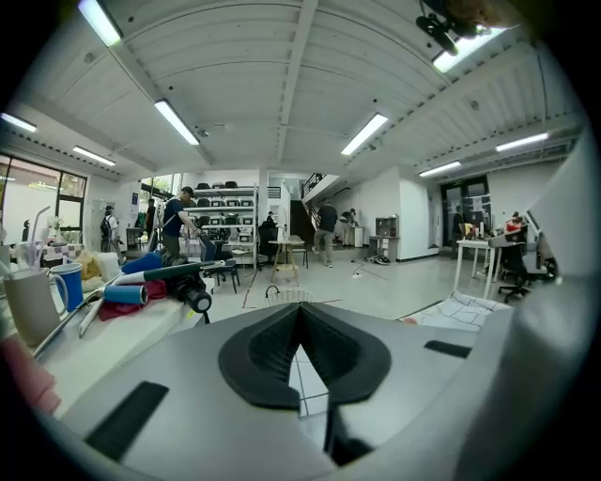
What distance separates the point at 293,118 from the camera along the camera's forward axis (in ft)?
7.086

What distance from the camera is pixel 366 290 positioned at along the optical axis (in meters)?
1.990

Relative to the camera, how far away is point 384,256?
12.234ft

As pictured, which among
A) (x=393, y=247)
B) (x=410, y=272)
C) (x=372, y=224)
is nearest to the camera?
(x=410, y=272)

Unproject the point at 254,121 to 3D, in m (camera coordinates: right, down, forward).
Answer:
(-0.825, -2.123, 2.158)

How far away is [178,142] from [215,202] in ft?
5.608

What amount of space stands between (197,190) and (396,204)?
5459 millimetres

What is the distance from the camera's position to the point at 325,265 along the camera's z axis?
3624 millimetres

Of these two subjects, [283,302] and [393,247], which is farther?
[393,247]

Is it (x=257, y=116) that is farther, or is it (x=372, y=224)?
(x=372, y=224)

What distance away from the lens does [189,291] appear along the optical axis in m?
0.213

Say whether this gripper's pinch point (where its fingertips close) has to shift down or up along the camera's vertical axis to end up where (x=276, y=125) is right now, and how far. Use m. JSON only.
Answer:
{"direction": "up", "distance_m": 2.016}

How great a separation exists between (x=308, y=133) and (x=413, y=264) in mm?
4224

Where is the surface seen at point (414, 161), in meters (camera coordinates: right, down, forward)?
(3.401, -2.189, 3.185)

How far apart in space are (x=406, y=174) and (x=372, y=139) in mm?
1940

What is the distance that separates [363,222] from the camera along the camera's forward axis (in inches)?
203.86

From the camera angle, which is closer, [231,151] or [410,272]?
[410,272]

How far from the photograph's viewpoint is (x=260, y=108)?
6.051 feet

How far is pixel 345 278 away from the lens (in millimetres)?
2600

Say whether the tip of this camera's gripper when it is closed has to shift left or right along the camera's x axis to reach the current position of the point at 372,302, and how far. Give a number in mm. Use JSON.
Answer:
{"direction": "right", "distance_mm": 943}

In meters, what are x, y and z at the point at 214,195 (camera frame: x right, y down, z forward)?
(-2.259, -1.075, 3.435)

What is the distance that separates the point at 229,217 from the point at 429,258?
6187 millimetres

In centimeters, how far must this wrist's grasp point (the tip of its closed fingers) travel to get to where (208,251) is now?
215.8

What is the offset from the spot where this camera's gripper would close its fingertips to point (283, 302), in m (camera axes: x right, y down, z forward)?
(-0.136, 0.501, 1.006)

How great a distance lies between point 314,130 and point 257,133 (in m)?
1.187

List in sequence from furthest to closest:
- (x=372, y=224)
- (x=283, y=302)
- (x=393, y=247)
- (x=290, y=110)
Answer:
(x=372, y=224), (x=393, y=247), (x=290, y=110), (x=283, y=302)

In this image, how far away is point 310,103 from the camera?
1.793 metres
